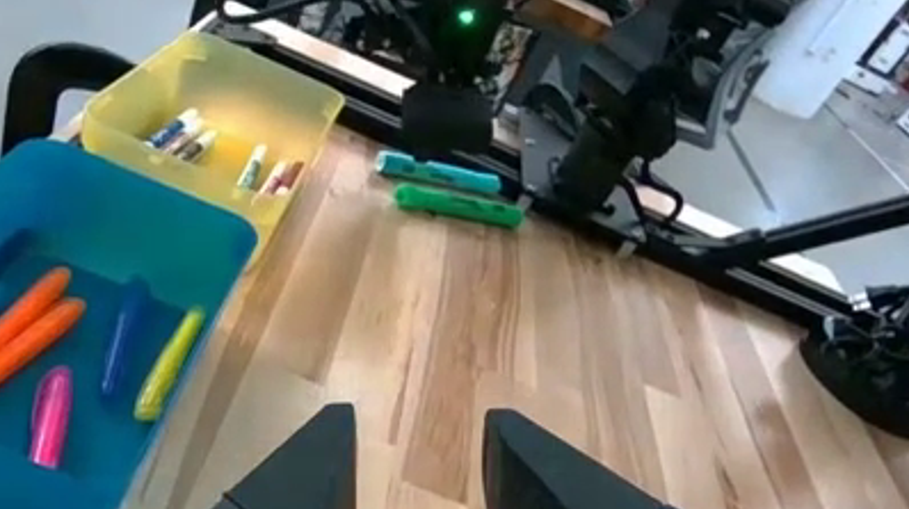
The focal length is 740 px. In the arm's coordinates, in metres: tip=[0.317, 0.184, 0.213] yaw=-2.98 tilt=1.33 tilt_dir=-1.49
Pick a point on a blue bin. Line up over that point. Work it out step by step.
Blue bin: pixel (58, 208)
Where the gripper would land: below the image
Gap right in the image ≈ -0.139 m
Gap up in the image ≈ 0.279 m
Image right, in the arm's axes = (cos(yaw), sin(yaw)) = (cos(-2.98), sin(-2.98)) = (-0.987, -0.161)
Image up, in the arm's axes = (-sin(yaw), cos(yaw)) = (0.161, -0.987)
Move = gap right × image right + gap up × image up = -0.139 × (-0.987, -0.161) + 0.279 × (0.161, -0.987) = (0.182, -0.253) m
Target = tip + move = (0.317, 0.184) + (0.182, -0.253) = (0.499, -0.069) m
Length of the move = √(0.182² + (-0.253)²) = 0.312 m
Lined up before moving (within 0.02 m)? 0.312 ≥ 0.02, so no
